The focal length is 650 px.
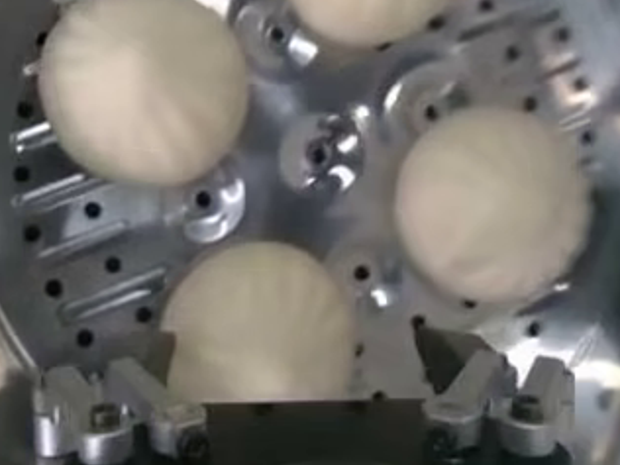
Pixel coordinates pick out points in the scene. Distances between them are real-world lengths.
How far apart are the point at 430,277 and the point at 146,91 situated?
12.5 cm

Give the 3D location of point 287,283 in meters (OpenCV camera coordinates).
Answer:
(-0.009, 0.019, 0.243)

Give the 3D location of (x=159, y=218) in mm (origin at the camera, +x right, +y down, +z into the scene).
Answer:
(-60, -6, 257)

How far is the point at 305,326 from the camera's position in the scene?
249 millimetres

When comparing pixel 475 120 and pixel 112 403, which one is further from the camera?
pixel 475 120

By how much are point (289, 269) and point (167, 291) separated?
5.1 centimetres

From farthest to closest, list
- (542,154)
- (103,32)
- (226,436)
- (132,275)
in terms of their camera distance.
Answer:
(132,275), (542,154), (103,32), (226,436)

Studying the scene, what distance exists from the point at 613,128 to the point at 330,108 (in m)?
0.119

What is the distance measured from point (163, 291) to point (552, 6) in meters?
0.200

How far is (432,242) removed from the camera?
23.7 centimetres

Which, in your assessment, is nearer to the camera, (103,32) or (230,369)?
(103,32)

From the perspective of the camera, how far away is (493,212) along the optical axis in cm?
22.6

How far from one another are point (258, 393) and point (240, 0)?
15.4 cm

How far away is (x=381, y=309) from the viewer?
0.269 metres

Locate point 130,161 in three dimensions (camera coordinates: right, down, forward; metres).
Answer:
(-0.061, -0.024, 0.217)

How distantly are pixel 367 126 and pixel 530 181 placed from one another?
7.0 cm

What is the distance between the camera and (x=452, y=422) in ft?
0.498

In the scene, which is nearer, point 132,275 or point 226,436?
point 226,436

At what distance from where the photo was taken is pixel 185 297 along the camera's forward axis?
246mm

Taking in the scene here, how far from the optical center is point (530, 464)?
14.6 cm

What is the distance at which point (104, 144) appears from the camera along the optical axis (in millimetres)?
212

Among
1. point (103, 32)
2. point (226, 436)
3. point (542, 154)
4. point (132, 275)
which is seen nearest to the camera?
point (226, 436)

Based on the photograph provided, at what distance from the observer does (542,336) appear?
28.1cm
